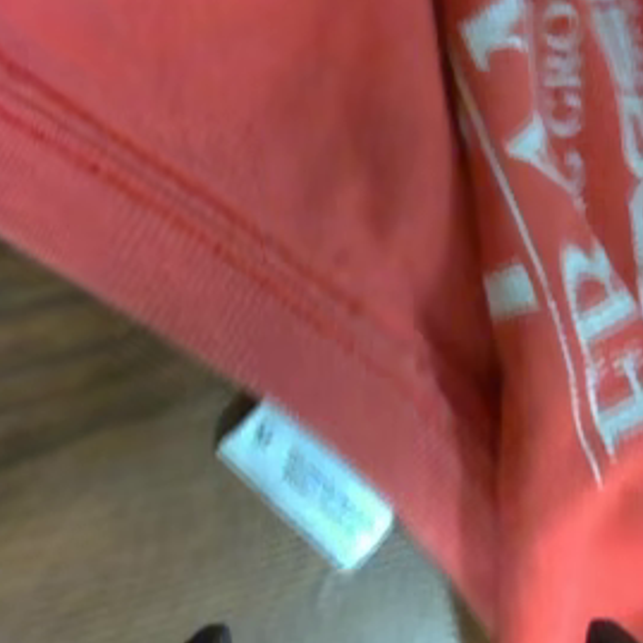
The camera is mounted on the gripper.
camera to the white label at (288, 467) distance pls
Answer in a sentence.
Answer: It's about 13.5 centimetres away.
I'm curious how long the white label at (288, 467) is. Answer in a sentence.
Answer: It's about 3.4 centimetres long.
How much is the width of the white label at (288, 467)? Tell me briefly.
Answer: Close to 1.4 centimetres.
